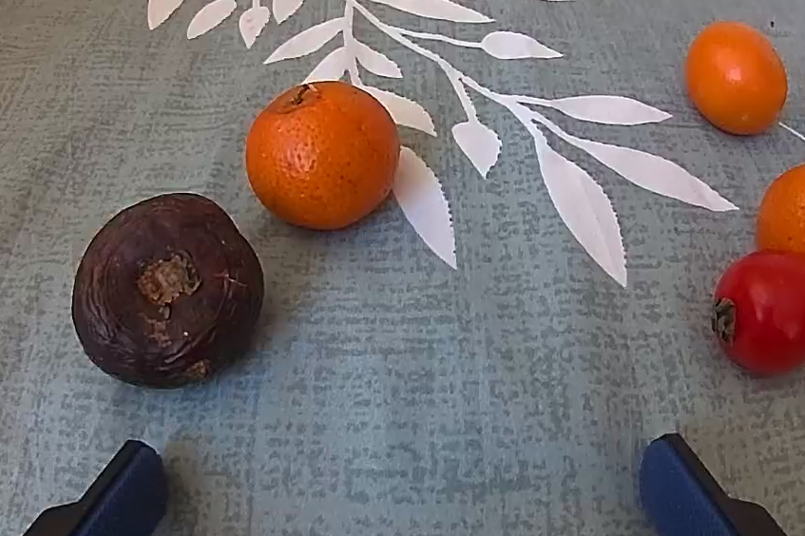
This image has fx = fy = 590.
Prompt: Does the orange at (320, 149) need to move down or up in the image so that it reaches the dark wrinkled fruit at (167, 282)? Return JSON.
Response: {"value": "down"}

Prompt: Imagine someone sliding the dark wrinkled fruit at (167, 282) over to the orange at (320, 149). Right or left, in the image? Return JSON.
Response: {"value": "right"}

Prompt: Does the orange at (320, 149) come in wider than 0.06 meters? Return JSON.
Response: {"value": false}

